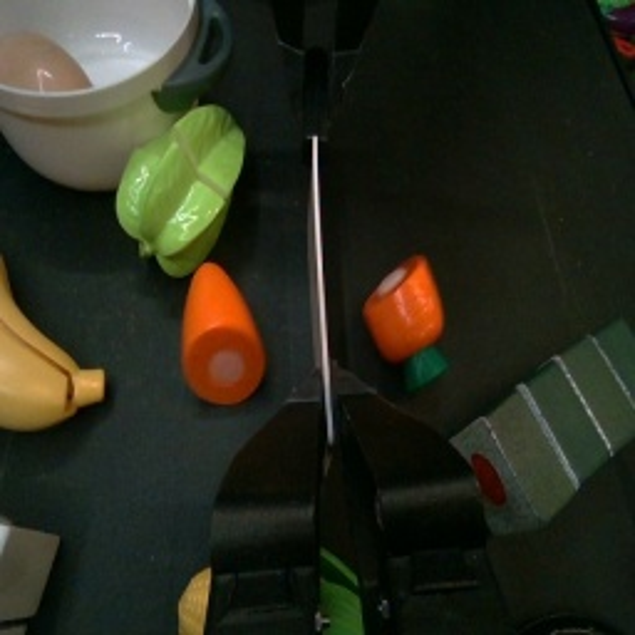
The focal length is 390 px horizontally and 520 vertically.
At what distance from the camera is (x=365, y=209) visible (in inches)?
9.41

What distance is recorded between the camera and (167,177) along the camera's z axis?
17.2cm

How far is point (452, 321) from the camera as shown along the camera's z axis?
219 mm

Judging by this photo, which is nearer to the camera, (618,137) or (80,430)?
(80,430)

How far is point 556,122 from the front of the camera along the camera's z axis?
295mm

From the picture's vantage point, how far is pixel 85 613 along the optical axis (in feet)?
0.483

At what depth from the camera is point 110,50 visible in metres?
0.248

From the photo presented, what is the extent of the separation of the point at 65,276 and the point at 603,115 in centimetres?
38.7

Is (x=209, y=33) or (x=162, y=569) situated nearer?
(x=162, y=569)

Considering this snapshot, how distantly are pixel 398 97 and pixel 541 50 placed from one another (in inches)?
5.88

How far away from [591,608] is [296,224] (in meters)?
0.203

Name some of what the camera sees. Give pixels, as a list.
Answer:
- thin metal knife blade (316,249)

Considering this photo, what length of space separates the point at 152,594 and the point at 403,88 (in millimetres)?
279

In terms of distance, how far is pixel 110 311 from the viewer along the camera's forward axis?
0.630ft

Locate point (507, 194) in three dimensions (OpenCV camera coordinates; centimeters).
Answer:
(12.7, -6.3, 26.0)

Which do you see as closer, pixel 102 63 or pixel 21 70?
pixel 21 70

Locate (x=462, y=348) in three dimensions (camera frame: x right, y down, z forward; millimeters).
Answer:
(79, 12, 214)

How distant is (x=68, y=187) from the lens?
0.665 ft
